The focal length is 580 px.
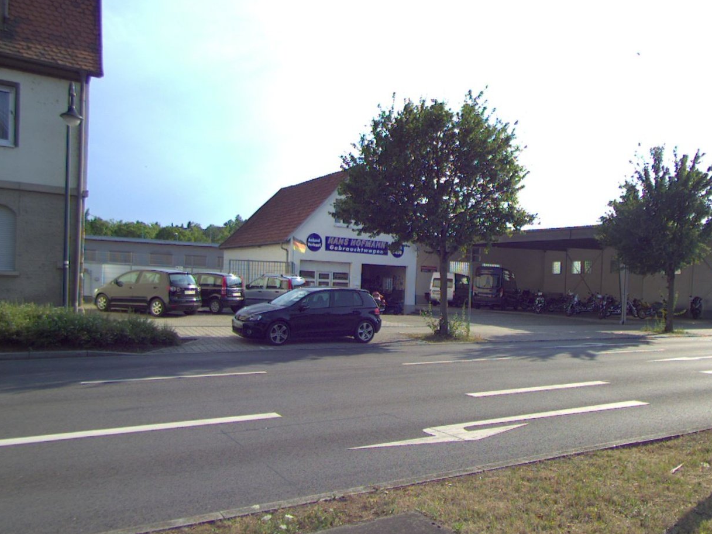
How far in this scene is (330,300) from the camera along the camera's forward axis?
15.7m

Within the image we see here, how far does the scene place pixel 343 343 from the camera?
1526 centimetres

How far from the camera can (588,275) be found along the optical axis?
46257mm

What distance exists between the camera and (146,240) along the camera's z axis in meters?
51.1

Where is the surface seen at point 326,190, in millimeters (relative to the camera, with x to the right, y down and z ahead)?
(-1558, -3959, 31368)

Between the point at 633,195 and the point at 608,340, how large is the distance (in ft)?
25.6

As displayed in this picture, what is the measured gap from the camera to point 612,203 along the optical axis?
23.1 m

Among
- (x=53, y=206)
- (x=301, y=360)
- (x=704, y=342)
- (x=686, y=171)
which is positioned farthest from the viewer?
(x=686, y=171)

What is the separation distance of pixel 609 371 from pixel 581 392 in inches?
113

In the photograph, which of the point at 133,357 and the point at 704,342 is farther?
the point at 704,342

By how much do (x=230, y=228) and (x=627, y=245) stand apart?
25538 mm

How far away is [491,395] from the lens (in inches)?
323

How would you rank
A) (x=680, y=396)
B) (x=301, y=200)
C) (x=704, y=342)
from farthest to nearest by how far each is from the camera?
(x=301, y=200) > (x=704, y=342) > (x=680, y=396)

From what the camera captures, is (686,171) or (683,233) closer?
(686,171)

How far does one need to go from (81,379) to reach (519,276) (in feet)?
149

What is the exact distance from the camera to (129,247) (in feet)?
166

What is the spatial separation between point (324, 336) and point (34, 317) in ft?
23.2

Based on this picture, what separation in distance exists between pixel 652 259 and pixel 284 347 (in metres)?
17.7

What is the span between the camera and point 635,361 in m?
12.3

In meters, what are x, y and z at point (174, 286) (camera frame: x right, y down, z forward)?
(-6.15, 0.66, 19.94)

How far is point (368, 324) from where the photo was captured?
1628cm

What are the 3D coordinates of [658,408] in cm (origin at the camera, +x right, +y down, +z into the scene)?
(389, 175, 716)

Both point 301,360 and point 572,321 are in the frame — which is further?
point 572,321
